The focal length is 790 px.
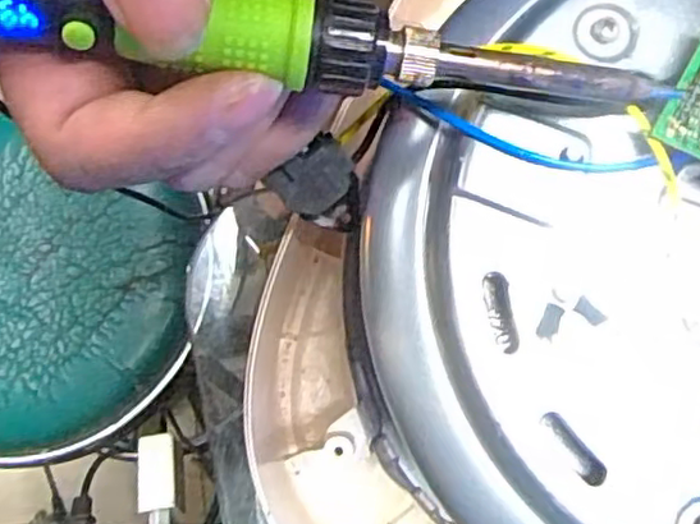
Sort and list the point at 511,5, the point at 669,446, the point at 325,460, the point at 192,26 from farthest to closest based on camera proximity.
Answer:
1. the point at 325,460
2. the point at 511,5
3. the point at 669,446
4. the point at 192,26

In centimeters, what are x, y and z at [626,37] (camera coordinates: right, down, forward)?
(7.2, -5.8, 20.0)

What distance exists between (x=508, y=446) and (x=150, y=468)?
1.381 feet

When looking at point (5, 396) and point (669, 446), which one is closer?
point (669, 446)

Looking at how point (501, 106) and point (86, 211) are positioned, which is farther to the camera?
point (86, 211)

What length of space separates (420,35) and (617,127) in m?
0.062

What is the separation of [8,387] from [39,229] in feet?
0.437

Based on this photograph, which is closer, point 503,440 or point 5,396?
point 503,440

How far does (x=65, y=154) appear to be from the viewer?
169 millimetres

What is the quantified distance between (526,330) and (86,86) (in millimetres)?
115

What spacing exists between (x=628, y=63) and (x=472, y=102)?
42 mm

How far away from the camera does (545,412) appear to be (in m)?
0.188

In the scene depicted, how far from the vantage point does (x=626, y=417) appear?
0.616ft

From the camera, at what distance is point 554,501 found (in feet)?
0.610

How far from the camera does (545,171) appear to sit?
196 millimetres

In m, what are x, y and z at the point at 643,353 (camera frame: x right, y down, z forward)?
(0.071, 0.022, 0.189)

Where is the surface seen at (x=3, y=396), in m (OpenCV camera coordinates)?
(-0.279, 0.108, 0.650)

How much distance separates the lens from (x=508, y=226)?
0.195m

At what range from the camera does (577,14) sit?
202 mm

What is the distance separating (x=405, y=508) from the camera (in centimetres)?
30.8

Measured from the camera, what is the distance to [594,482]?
186 millimetres

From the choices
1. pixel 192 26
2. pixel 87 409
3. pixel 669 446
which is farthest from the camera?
pixel 87 409
